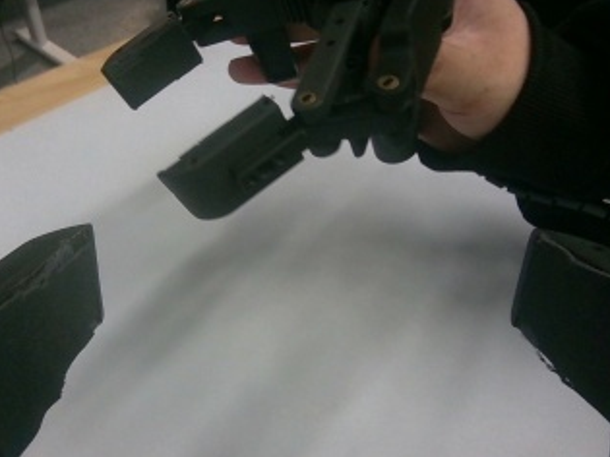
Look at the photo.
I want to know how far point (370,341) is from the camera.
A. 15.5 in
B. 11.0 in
B

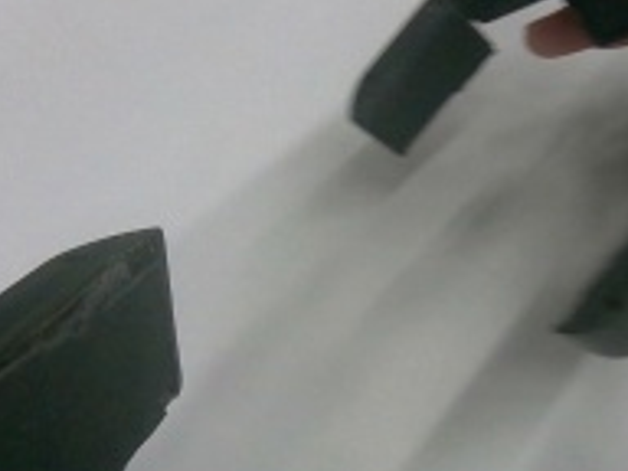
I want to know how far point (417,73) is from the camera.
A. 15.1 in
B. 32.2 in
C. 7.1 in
C

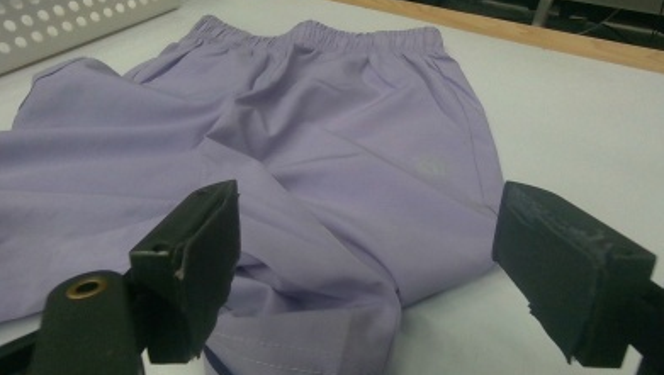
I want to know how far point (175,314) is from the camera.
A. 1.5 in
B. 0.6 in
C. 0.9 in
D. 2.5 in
D

